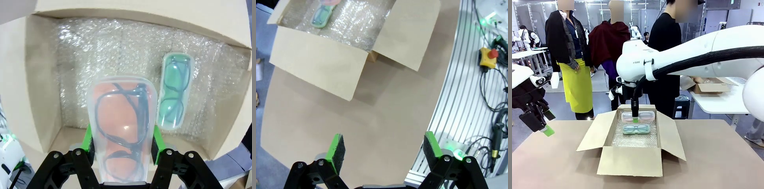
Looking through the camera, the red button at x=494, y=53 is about 437mm away.
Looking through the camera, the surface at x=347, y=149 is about 414mm away.
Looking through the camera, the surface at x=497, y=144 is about 472mm away.
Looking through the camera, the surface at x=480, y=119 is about 528mm away.
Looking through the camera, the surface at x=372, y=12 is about 414mm away.
